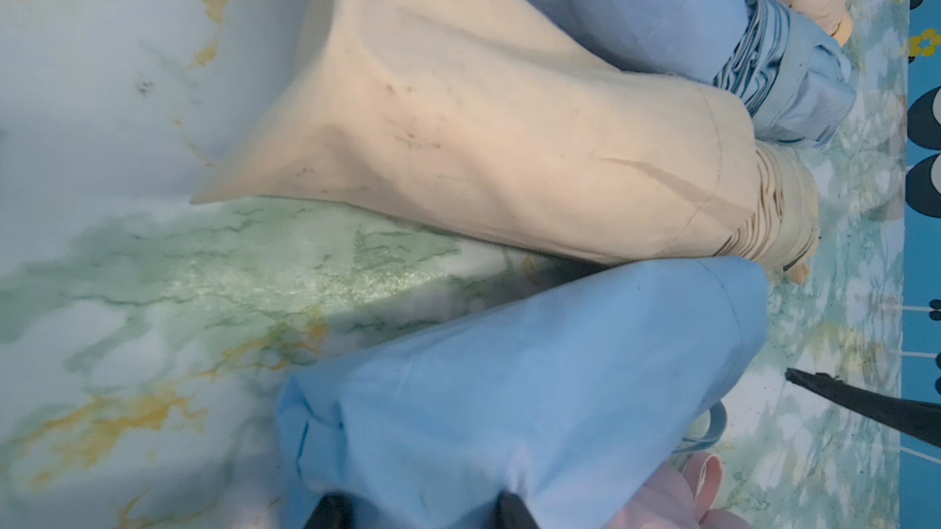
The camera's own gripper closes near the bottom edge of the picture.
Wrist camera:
- Still short of the light blue sleeve at (546, 398) after the jaws advance 30 millimeters straight ahead? Format: JSON
- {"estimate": false}
- to point at the light blue sleeve at (546, 398) how must the gripper move in left right and up down
(in millimeters) Format: JSON Use signs: + is right and up.
- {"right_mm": 31, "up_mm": 18}
